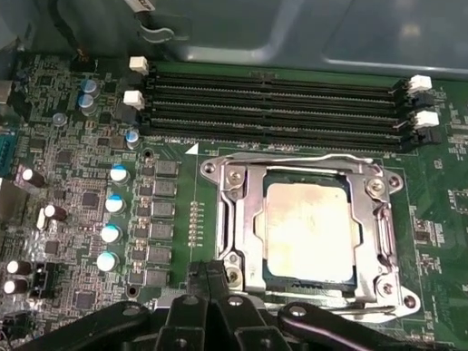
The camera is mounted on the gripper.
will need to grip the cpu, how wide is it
4.1 centimetres
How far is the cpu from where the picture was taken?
16.6 centimetres
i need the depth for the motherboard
18.1 centimetres
